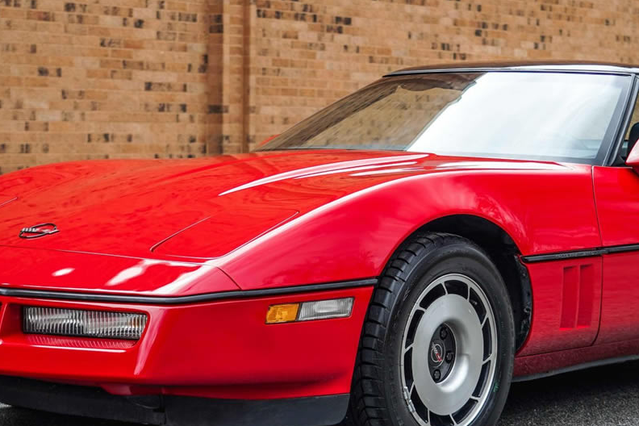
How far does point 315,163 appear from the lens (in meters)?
4.19

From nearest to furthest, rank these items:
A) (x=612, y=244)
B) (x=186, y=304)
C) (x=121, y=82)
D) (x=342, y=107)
(x=186, y=304)
(x=612, y=244)
(x=342, y=107)
(x=121, y=82)

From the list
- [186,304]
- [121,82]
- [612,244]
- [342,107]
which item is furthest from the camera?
[121,82]

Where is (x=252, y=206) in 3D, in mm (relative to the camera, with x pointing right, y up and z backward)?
(-186, 19, -3633)

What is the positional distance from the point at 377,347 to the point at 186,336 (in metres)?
0.58

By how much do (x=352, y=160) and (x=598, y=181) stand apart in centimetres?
86

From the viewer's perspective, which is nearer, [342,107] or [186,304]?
[186,304]

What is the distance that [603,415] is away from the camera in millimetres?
4629

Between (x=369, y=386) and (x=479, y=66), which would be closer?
(x=369, y=386)

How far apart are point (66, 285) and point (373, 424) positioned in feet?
3.07

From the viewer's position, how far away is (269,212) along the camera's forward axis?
3.57 m

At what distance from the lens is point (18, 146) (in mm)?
12817

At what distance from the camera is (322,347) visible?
348cm

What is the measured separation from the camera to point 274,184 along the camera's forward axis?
385cm

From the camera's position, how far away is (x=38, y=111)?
42.4 feet

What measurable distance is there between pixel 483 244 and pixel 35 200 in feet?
4.66

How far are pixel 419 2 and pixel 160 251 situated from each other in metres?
13.0

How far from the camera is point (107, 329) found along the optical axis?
10.9 feet

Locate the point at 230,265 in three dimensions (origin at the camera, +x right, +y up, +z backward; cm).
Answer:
(-23, -13, -336)

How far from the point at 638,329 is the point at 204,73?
10.2 m

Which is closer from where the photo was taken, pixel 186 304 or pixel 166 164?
pixel 186 304

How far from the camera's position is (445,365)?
12.6 feet

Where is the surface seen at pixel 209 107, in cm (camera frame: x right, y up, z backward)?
(-121, 116, -1427)
